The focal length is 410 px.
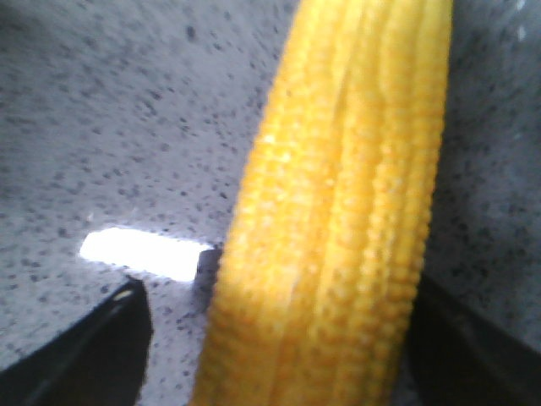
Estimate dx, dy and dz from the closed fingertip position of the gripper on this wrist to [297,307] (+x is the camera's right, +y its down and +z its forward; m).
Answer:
(0.005, -0.007, -0.028)

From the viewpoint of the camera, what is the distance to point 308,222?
0.299ft

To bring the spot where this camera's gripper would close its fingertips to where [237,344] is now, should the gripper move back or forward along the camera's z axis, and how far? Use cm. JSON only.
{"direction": "back", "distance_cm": 2.4}

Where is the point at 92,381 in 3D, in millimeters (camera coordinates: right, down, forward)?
(-39, 40, 89)

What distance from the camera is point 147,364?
0.482 ft

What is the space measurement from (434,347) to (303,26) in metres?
0.09

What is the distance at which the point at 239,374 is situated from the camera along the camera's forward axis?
3.61 inches

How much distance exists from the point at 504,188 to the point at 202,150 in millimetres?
98

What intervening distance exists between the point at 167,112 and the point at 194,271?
0.06 metres

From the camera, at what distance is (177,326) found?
0.14 m

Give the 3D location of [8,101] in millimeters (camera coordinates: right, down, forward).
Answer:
(-103, -36, 162)

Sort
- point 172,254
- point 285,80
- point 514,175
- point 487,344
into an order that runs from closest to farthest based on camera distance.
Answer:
point 487,344 → point 285,80 → point 514,175 → point 172,254

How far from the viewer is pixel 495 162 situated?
0.13 metres

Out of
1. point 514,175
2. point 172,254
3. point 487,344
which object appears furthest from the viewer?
point 172,254

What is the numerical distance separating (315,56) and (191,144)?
6.4 cm

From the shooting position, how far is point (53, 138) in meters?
0.16

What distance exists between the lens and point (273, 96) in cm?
10.7

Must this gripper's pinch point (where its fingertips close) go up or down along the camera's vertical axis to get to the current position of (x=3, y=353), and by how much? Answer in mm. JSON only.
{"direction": "down", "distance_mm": 29}

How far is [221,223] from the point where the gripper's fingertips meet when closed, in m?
0.04

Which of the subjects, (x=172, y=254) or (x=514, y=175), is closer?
(x=514, y=175)

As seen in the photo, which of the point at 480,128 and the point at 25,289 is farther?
the point at 25,289

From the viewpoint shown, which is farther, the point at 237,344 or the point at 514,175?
the point at 514,175

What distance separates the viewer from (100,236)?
5.99 inches

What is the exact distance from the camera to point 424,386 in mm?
108

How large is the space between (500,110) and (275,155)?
0.08 metres

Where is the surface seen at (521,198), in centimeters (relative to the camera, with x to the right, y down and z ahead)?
(7.4, 0.1, 12.5)

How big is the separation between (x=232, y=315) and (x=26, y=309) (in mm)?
105
